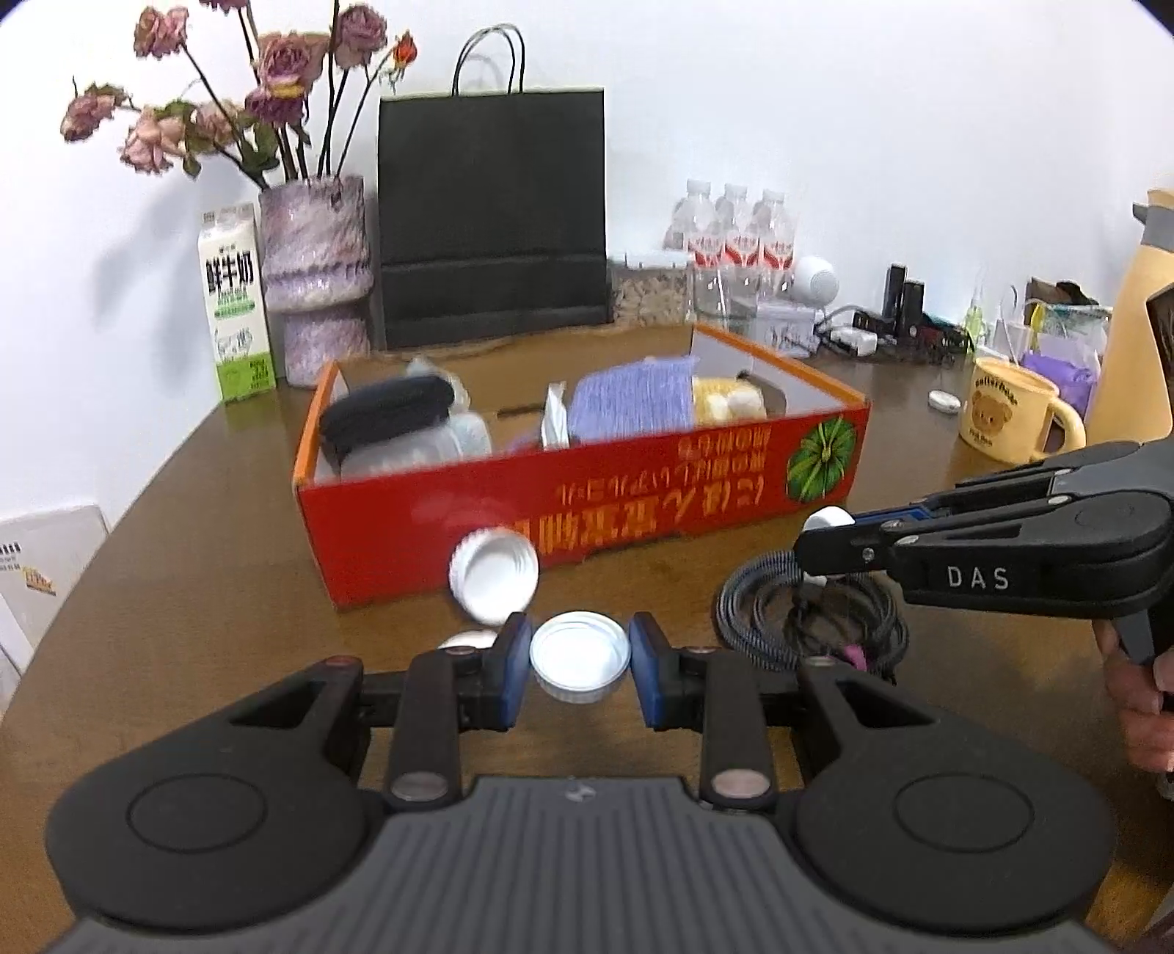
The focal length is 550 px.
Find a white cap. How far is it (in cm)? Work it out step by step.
Pixel: (495, 564)
Edges: (456, 598), (533, 548)
Apparent span = sqrt((533 - 456)^2 + (598 - 548)^2) = 92 px
Real span ≈ 4.3 cm
Distance from the camera = focal length * real span / apparent span = 550 * 4.3 / 92 = 25.7 cm
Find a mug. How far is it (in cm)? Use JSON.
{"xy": [1012, 405], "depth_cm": 37.3}
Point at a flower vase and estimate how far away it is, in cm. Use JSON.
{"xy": [315, 269], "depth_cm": 50.0}
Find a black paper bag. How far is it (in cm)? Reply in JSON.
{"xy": [491, 183], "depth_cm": 52.0}
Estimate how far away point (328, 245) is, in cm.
49.6
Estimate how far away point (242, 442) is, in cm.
44.2
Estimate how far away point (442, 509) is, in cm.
23.8
